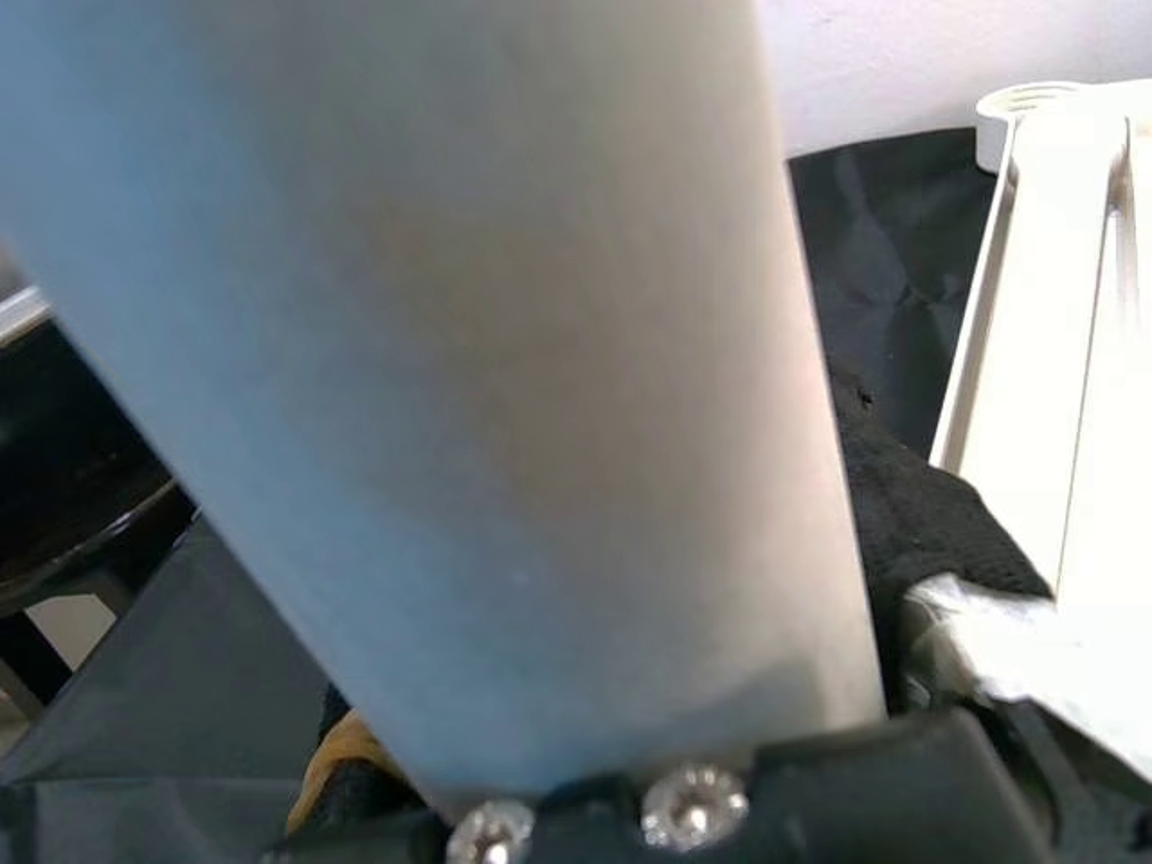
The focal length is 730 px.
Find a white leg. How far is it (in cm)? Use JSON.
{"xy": [449, 359], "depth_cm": 4.8}
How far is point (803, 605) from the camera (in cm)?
6.6
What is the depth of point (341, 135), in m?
0.042
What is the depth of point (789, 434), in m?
0.061
